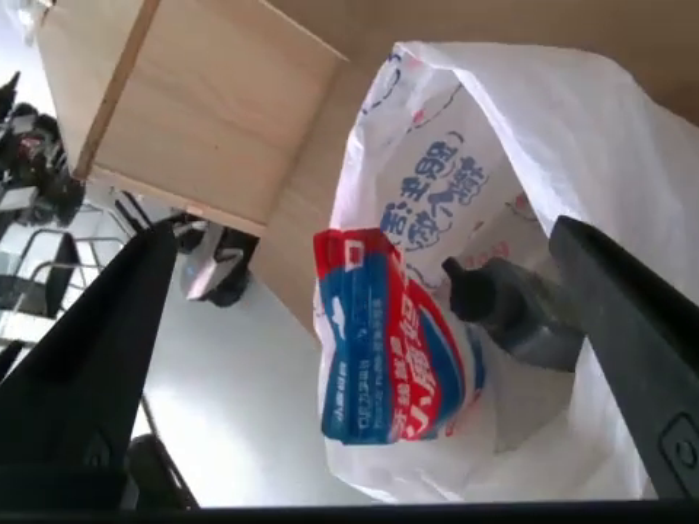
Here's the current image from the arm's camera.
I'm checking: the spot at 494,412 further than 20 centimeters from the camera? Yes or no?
yes
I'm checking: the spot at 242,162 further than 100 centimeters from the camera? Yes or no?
no
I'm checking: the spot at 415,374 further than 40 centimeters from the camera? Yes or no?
no
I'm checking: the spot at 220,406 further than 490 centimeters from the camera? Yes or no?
no
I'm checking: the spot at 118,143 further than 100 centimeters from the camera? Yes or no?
no
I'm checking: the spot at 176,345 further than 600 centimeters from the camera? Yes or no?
no
